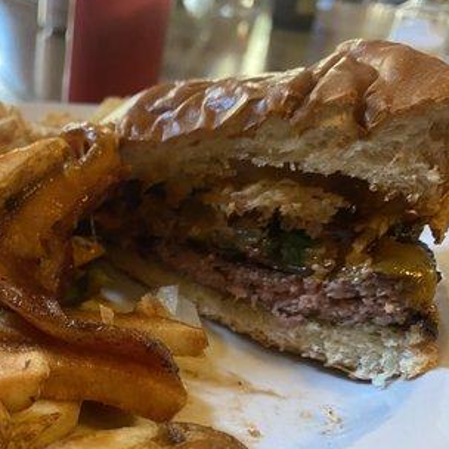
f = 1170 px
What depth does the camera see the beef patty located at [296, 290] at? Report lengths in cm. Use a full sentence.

From the viewpoint of this photo, the beef patty located at [296, 290] is 35.5 cm away.

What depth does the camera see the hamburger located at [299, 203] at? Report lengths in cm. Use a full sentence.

From the viewpoint of this photo, the hamburger located at [299, 203] is 35.1 cm away.

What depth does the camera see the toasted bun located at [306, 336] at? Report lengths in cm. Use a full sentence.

From the viewpoint of this photo, the toasted bun located at [306, 336] is 35.1 cm away.

